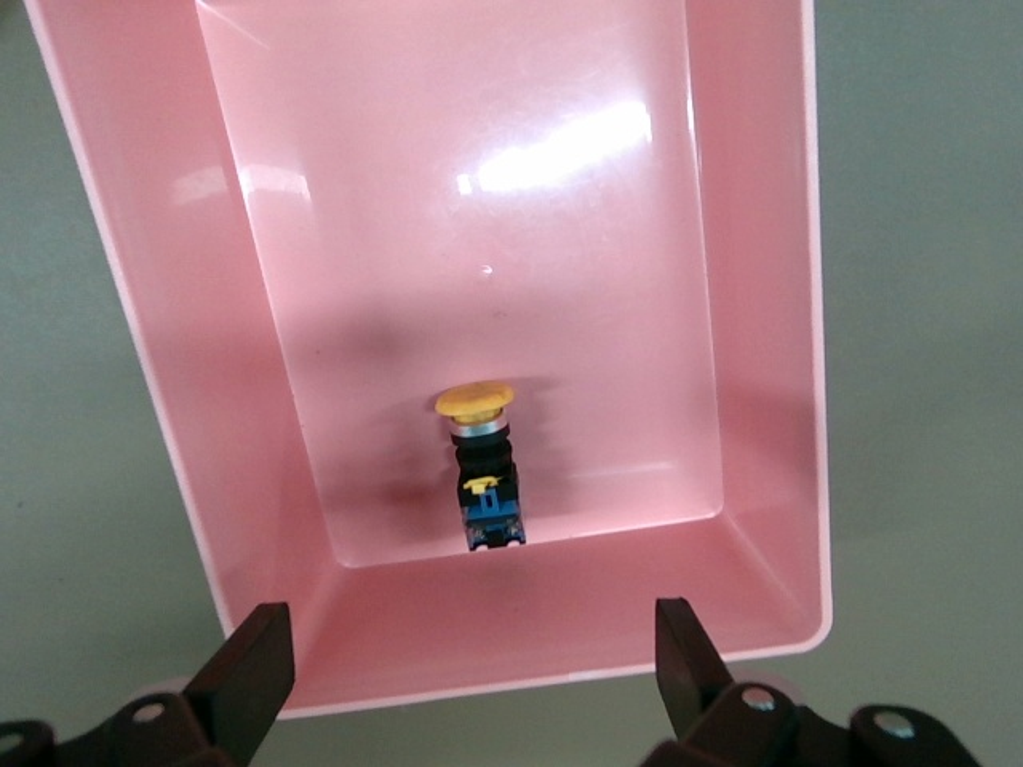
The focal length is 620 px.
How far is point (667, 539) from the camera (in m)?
0.332
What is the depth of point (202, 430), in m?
0.249
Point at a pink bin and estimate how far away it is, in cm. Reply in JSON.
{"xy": [368, 206], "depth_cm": 29.8}
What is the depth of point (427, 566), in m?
0.343
